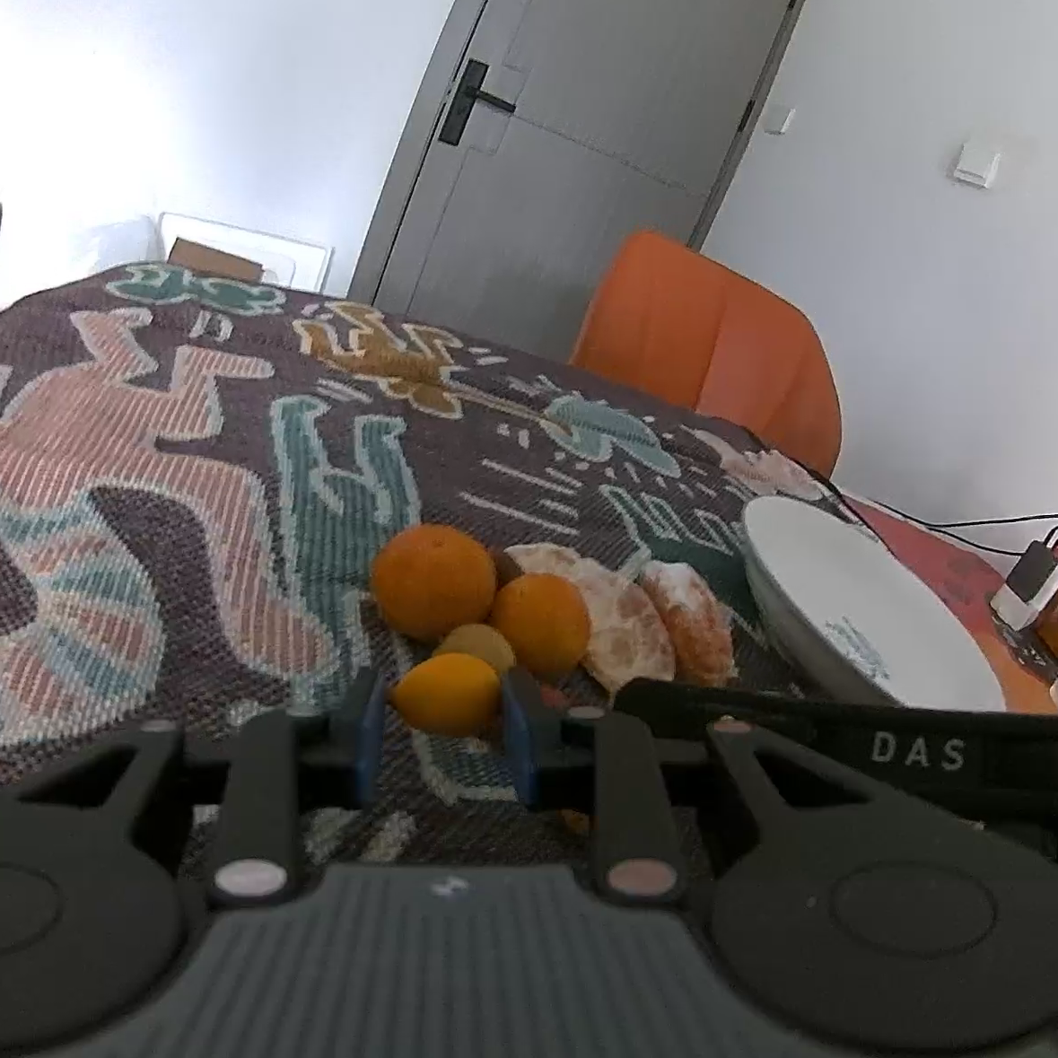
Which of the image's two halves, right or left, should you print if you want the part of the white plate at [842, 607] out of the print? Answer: left
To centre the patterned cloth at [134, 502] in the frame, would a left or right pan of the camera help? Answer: left
